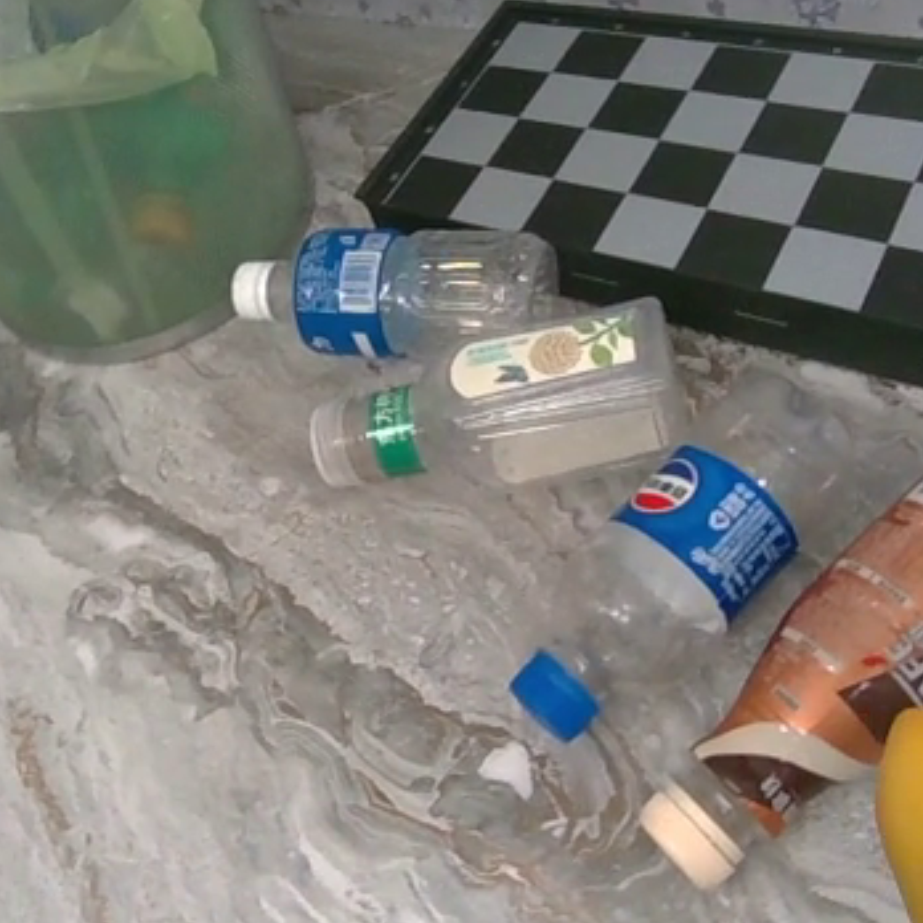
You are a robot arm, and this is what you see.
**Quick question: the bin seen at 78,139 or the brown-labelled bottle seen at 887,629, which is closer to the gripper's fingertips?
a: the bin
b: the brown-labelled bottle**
b

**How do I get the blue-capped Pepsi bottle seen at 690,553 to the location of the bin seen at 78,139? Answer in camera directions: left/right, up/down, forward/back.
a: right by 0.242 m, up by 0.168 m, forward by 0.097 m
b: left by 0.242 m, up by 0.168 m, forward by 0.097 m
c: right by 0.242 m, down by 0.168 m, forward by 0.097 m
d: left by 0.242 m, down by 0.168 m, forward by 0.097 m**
b

